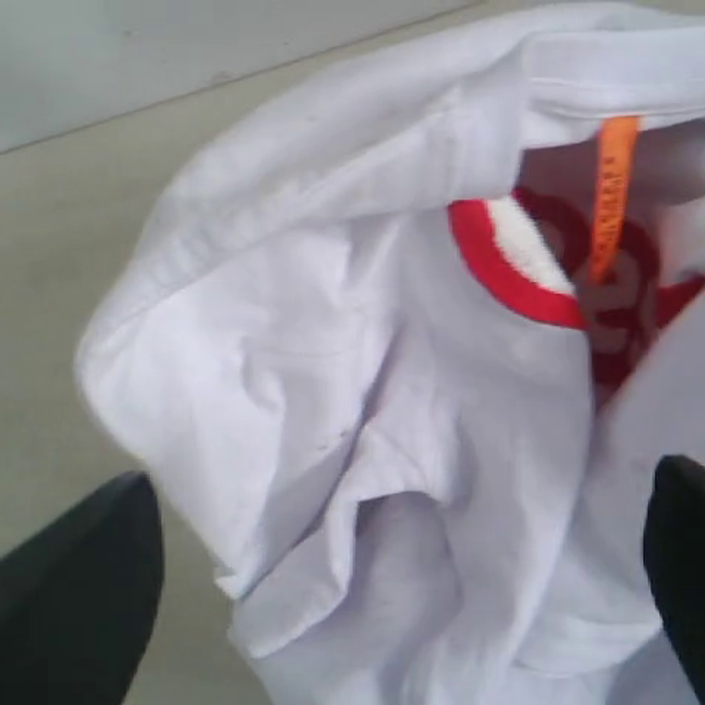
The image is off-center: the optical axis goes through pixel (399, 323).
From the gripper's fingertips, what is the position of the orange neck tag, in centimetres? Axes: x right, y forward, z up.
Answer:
[6.7, 11.7, 7.6]
